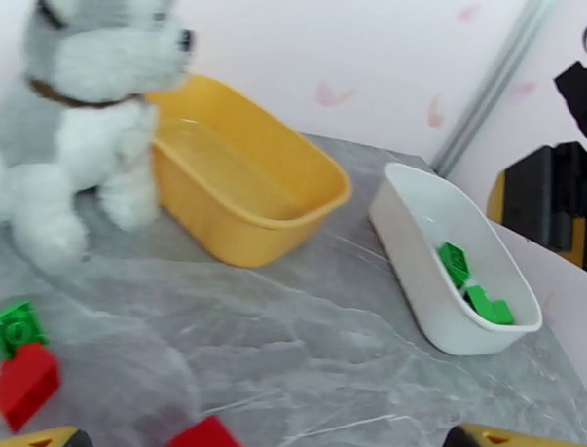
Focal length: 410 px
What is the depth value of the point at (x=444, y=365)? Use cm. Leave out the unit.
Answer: 35.5
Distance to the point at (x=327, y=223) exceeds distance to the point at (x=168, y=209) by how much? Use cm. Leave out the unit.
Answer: 10.4
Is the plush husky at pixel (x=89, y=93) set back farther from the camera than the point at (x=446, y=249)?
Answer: no
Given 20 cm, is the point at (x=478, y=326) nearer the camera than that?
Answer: no
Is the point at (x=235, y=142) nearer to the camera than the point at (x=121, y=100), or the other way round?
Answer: point at (x=121, y=100)
